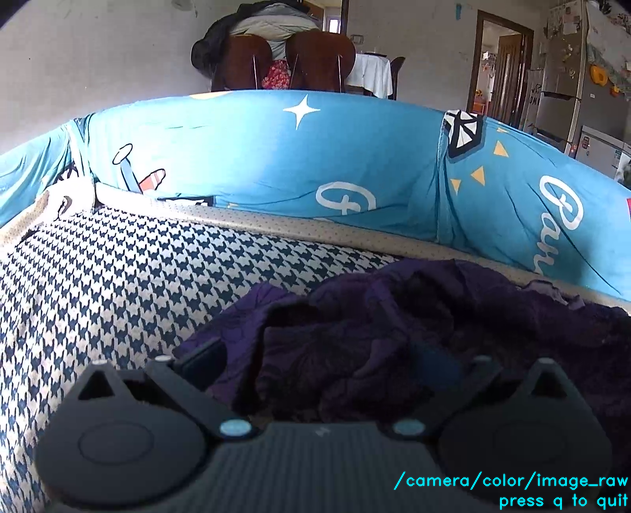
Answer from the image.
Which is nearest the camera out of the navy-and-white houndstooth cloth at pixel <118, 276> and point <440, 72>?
navy-and-white houndstooth cloth at pixel <118, 276>

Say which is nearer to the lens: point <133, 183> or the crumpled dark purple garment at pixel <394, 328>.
crumpled dark purple garment at pixel <394, 328>

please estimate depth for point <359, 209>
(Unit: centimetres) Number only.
35.2

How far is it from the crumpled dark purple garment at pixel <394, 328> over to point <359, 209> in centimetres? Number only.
22.6

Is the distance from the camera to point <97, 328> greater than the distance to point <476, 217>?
no

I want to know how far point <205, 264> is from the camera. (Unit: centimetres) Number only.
30.7

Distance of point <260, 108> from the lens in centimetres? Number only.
34.4

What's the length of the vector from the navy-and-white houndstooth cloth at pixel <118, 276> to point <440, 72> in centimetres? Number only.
403.4

